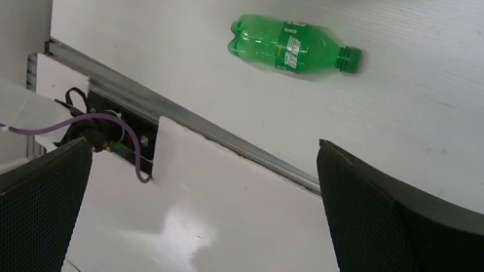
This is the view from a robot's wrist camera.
In which horizontal direction in the image should the gripper be moved to increase its clearance from the green bottle?

left

Horizontally, is the gripper on the left of the green cap at (348, 63)?

Yes

